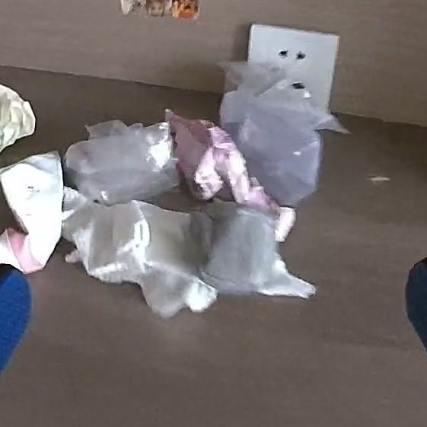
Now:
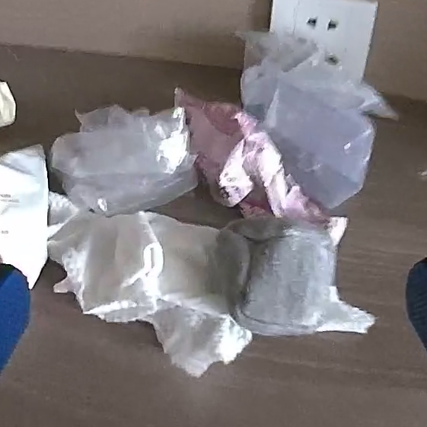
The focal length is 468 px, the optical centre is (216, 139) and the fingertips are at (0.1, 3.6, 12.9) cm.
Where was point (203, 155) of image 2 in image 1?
[184, 159]
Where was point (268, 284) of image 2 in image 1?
[224, 250]
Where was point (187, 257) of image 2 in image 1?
[169, 235]
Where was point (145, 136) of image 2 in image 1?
[138, 142]
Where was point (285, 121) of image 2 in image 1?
[255, 135]
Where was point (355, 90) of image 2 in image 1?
[312, 110]
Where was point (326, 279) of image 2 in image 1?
[271, 251]
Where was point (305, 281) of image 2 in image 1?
[252, 249]
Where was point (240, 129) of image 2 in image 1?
[211, 139]
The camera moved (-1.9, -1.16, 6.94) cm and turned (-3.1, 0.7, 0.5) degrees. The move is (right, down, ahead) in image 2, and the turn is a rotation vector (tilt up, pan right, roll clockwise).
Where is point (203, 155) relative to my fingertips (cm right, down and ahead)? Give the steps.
Match in image 1: (184, 159)
Lens distortion: small
Corrected for the turn = (184, 159) rotated by (3.1, -0.7, -0.5) degrees = (178, 134)
Disparity in x = 178 - 203 = -25 px
Pixels from centre = 178 - 216 = -38 px
Depth = (focal length · move right - pixels from centre · move ahead) / disparity = (468 · (-1.9) - (-38) · 6.94) / (-25) = (-889.2 - (-263.72)) / (-25) = -625.48 / (-25) = 25.0 cm
Right of the camera = (x - centre x) · depth / focal length = (203 - 216) · 25.0 / 468 = -0.7 cm
Down from the camera = (y - centre y) · depth / focal length = (155 - 139) · 25.0 / 468 = 0.9 cm
Offset = (right, down, depth) - fingertips = (-0.7, 0.9, 25.0) - (0.1, 3.6, 12.9) = (-0.8, -2.7, 12.1) cm
Between the fingers? no
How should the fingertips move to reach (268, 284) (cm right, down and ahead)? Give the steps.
Match in image 1: (224, 250)
Lens distortion: small
Corrected for the turn = (224, 250) rotated by (3.1, -0.7, -0.5) degrees = (219, 224)
Disparity in y = 224 - 284 = -60 px
Pixels from centre = 224 - 139 = 85 px
Depth = (focal length · move down - pixels from centre · move ahead) / disparity = (468 · (-1.16) - 85 · 6.94) / (-60) = (-542.88 - 589.9) / (-60) = -1132.78 / (-60) = 18.9 cm
Right of the camera ≈ 2.2 cm
Down from the camera ≈ 6.0 cm
Offset = (right, down, depth) - fingertips = (2.2, 6.0, 18.9) - (0.1, 3.6, 12.9) = (2.1, 2.4, 6.0) cm
Between the fingers? no
